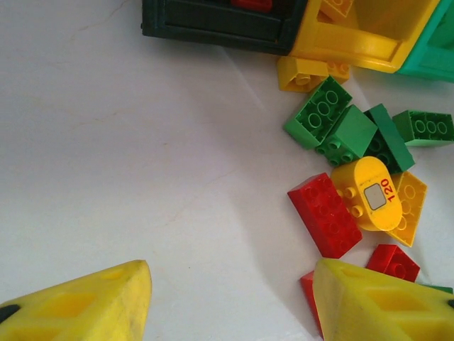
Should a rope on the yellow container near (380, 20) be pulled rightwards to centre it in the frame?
no
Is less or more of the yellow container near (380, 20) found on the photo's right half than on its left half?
more
